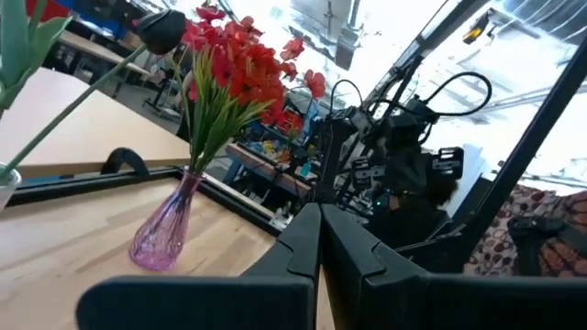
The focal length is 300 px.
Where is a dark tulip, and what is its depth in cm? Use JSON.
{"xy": [161, 26], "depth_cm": 26.9}
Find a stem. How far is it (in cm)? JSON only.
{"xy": [21, 156], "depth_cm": 20.8}
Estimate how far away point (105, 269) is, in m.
0.362
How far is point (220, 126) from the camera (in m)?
0.377
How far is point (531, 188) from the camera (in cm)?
309.0
